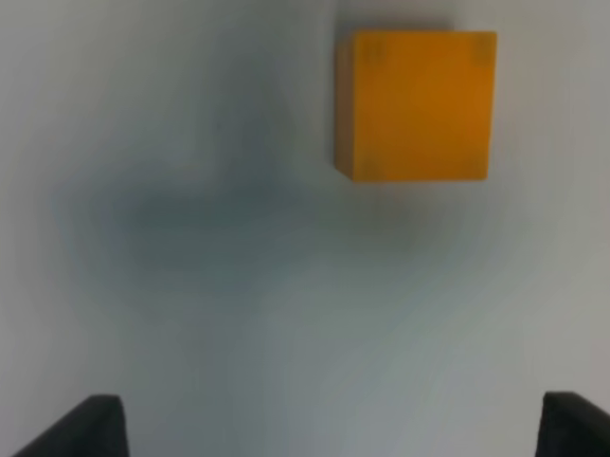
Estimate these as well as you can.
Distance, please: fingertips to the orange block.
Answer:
~10.1 cm
